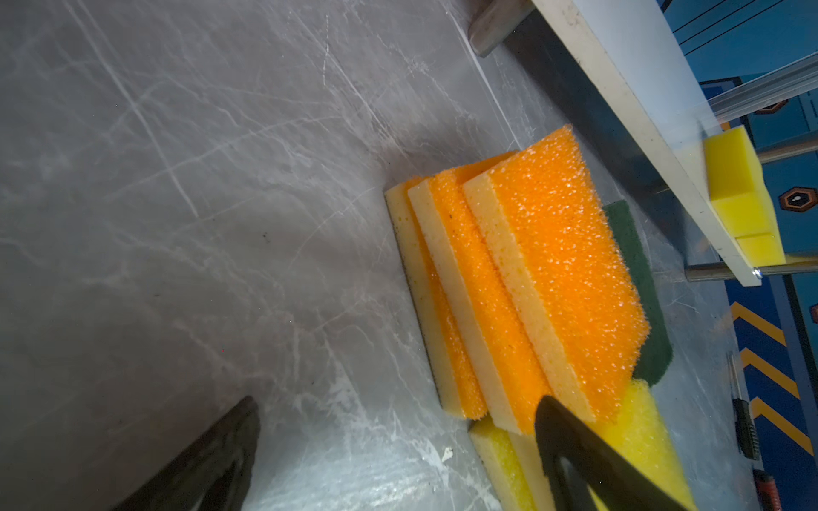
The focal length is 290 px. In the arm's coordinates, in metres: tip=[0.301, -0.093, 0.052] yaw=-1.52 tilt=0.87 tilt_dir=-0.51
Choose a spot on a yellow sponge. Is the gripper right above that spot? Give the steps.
Yellow sponge: pixel (739, 196)
Spot straight below the gripper: (345, 392)
Gap right in the image ≈ 0.362 m
Gap up in the image ≈ 0.139 m
Image right, in the arm's axes = (cos(yaw), sin(yaw)) = (cos(-1.52), sin(-1.52)) = (0.051, -0.999)
Image up, in the arm's axes = (-sin(yaw), cos(yaw)) = (0.999, 0.051)
Move = gap right × image right + gap up × image up = 0.362 × (0.051, -0.999) + 0.139 × (0.999, 0.051) = (0.157, -0.355) m
Target = tip + move = (0.301, -0.093) + (0.157, -0.355) = (0.458, -0.448) m
Length of the move = √(0.157² + (-0.355)²) = 0.388 m
Lined up (within 0.02 m)? 0.388 ≥ 0.02, so no
